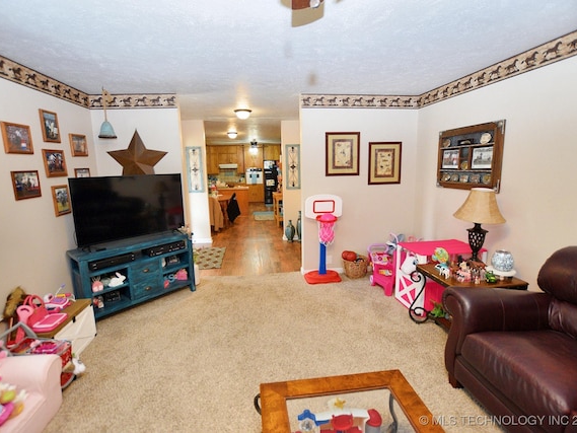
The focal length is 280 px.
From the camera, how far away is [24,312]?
1956mm

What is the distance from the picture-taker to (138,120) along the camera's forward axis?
324cm

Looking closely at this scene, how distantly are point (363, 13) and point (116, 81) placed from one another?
237 centimetres

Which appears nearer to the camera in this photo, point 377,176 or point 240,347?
point 240,347

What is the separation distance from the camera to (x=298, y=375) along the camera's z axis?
2.01 m

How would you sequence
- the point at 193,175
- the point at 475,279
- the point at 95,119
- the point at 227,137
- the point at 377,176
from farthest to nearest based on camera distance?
1. the point at 227,137
2. the point at 193,175
3. the point at 377,176
4. the point at 95,119
5. the point at 475,279

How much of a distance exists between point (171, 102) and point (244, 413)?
317 centimetres

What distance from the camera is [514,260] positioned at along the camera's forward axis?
2.54 metres

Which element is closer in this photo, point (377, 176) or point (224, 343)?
point (224, 343)

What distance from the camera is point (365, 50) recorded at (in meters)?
2.19

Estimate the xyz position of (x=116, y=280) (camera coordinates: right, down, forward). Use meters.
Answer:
(-1.72, 0.64, 2.74)

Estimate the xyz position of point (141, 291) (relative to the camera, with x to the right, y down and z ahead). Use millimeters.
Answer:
(-1554, 792, 2912)

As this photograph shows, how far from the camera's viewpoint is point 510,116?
2518 millimetres

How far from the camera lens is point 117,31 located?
1.74m

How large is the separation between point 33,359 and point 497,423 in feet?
8.83

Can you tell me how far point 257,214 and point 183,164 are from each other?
5071 millimetres

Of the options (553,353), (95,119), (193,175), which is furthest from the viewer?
(193,175)

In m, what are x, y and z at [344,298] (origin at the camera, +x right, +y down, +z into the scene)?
(0.62, 0.92, 3.19)

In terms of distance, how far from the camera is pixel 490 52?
2323mm

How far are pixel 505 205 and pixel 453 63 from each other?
4.39 feet

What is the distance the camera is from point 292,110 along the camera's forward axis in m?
4.36

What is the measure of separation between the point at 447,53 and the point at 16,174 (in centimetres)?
352

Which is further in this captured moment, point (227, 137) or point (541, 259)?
point (227, 137)
